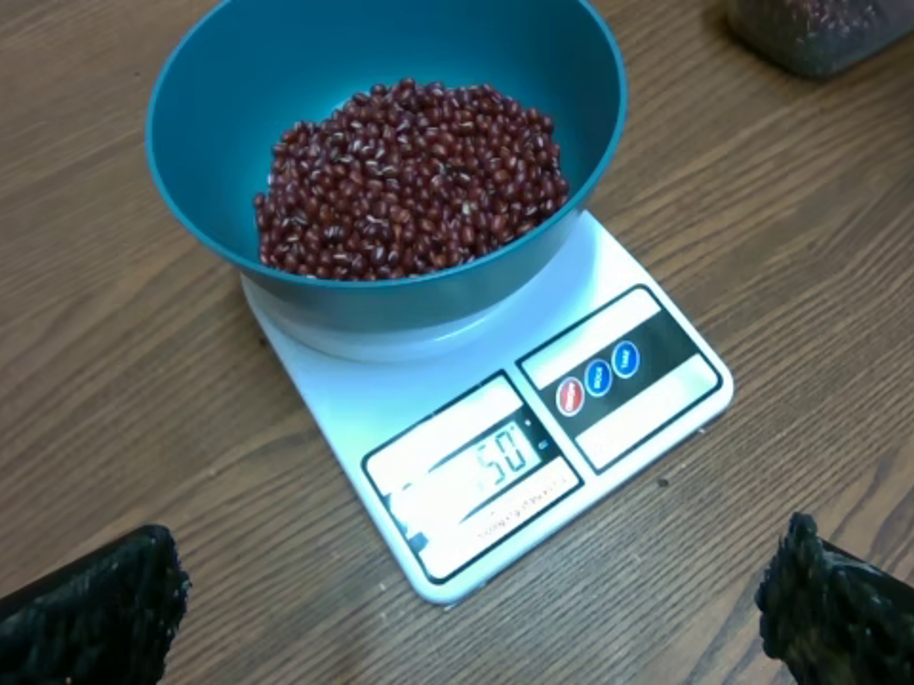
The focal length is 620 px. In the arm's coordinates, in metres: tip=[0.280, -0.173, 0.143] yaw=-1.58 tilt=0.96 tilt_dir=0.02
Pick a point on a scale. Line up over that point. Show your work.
Scale: pixel (494, 415)
Spot straight below the gripper: (499, 633)
Gap right in the image ~ -0.001 m
Gap up in the image ~ 0.077 m
Image right, in the arm's axes = (cos(yaw), sin(yaw)) = (cos(-1.58), sin(-1.58)) = (-0.009, -1.000)
Image up, in the arm's axes = (-sin(yaw), cos(yaw)) = (1.000, -0.009)
Move = gap right * image right + gap up * image up = -0.001 * (-0.009, -1.000) + 0.077 * (1.000, -0.009) = (0.077, 0.000) m
Goal = tip + move = (0.280, -0.173) + (0.077, 0.000) = (0.357, -0.173) m
Length of the move = sqrt(0.077**2 + 0.000**2) = 0.077 m
Lined up before the move (within 0.02 m)? 0.077 >= 0.02, so no
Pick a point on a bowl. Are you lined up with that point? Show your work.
Bowl: pixel (275, 58)
Spot straight below the gripper: (499, 633)
Gap right in the image ~ -0.092 m
Gap up in the image ~ 0.215 m
Image right, in the arm's axes = (cos(yaw), sin(yaw)) = (cos(-1.58), sin(-1.58)) = (-0.009, -1.000)
Image up, in the arm's axes = (-sin(yaw), cos(yaw)) = (1.000, -0.009)
Move = gap right * image right + gap up * image up = -0.092 * (-0.009, -1.000) + 0.215 * (1.000, -0.009) = (0.216, 0.090) m
Goal = tip + move = (0.280, -0.173) + (0.216, 0.090) = (0.496, -0.083) m
Length of the move = sqrt(0.216**2 + 0.090**2) = 0.234 m
Lined up (within 0.02 m)? 0.234 >= 0.02, so no
